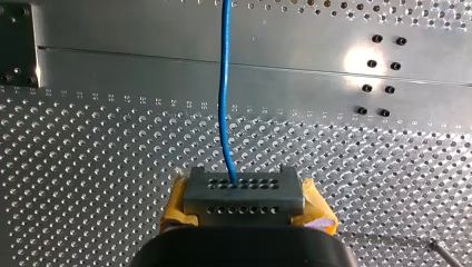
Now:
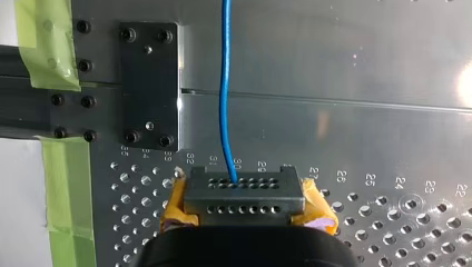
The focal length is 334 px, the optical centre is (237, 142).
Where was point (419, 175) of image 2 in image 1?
[183, 97]
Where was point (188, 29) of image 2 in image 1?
[41, 7]
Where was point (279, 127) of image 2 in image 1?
[103, 70]
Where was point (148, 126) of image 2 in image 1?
[16, 70]
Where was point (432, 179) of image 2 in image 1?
[190, 99]
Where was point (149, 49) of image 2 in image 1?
[13, 19]
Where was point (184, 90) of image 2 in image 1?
[41, 47]
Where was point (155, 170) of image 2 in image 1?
[25, 101]
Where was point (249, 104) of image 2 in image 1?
[83, 56]
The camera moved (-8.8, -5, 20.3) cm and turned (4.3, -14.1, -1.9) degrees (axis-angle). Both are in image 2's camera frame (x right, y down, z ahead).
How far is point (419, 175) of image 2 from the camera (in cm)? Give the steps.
Match in image 1: (183, 97)
Lens distortion: small
Corrected for the turn = (183, 97) rotated by (-4.3, 14.1, 1.9) degrees = (267, 122)
Parallax in x = 267 - 419 = -152 px
Pixels from centre = 267 - 237 = 30 px
Depth = (focal length × move right - pixels from centre × move ahead) / parallax = (334 × (-8.8) - 30 × 20.3) / (-152) = (-2939.2 - 609) / (-152) = -3548.2 / (-152) = 23.3 cm
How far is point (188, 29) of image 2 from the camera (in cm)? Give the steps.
Match in image 1: (41, 7)
Lens distortion: small
Corrected for the turn = (41, 7) rotated by (-4.3, 14.1, 1.9) degrees = (146, 43)
Parallax in x = 146 - 188 = -42 px
Pixels from centre = 146 - 237 = -91 px
Depth = (focal length × move right - pixels from centre × move ahead) / parallax = (334 × (-8.8) - (-91) × 20.3) / (-42) = (-2939.2 - (-1847.3)) / (-42) = -1091.9 / (-42) = 26.0 cm
